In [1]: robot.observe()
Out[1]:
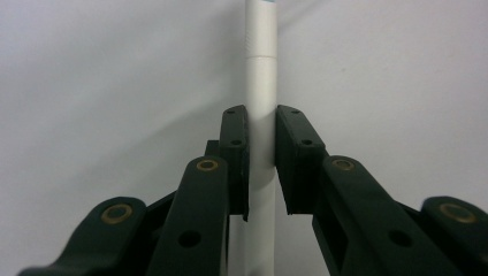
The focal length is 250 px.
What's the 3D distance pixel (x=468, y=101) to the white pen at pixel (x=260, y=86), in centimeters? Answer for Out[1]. 13.5
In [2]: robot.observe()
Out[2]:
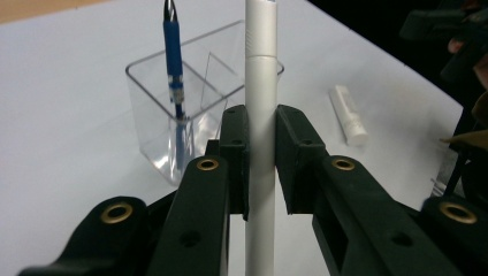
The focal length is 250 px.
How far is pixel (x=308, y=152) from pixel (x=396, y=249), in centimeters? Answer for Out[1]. 3.5
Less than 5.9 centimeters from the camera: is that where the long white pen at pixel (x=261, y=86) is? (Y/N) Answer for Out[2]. N
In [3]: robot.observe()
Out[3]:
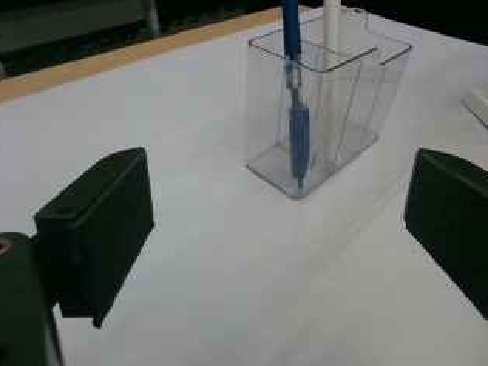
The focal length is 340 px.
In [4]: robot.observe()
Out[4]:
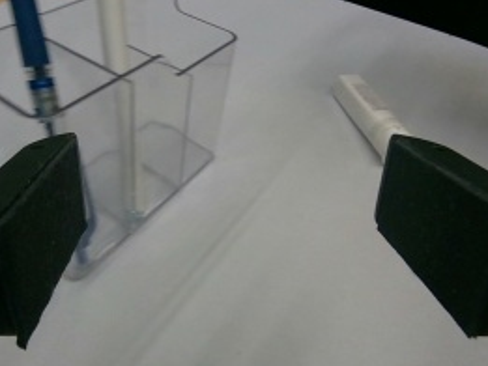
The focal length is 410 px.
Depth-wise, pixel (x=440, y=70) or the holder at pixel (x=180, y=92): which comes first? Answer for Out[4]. holder at pixel (x=180, y=92)
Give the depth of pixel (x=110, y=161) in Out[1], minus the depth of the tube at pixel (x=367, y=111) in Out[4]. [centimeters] -18.8
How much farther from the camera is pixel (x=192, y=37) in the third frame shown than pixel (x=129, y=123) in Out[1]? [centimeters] 42.2
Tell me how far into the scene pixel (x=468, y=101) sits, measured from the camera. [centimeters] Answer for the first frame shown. 14.3
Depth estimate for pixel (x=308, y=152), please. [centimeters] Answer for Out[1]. 7.7
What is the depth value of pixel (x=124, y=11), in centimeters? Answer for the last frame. 19.3
